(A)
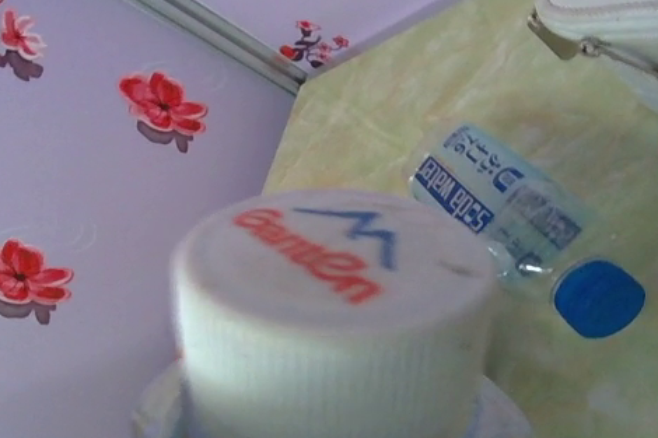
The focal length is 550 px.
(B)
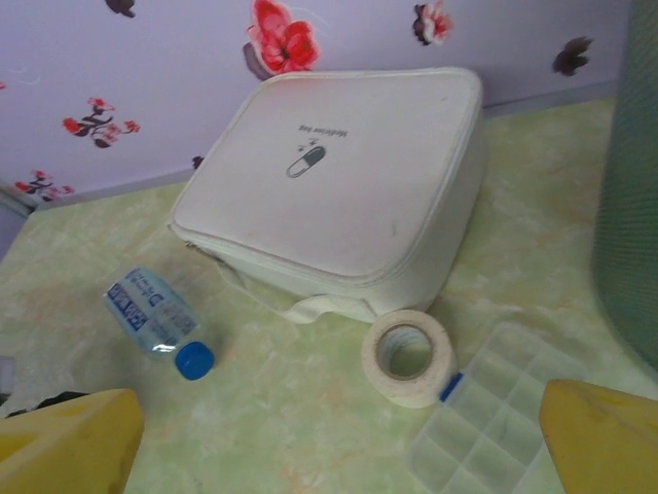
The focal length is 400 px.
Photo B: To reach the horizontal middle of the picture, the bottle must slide right.
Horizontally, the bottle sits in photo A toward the right.
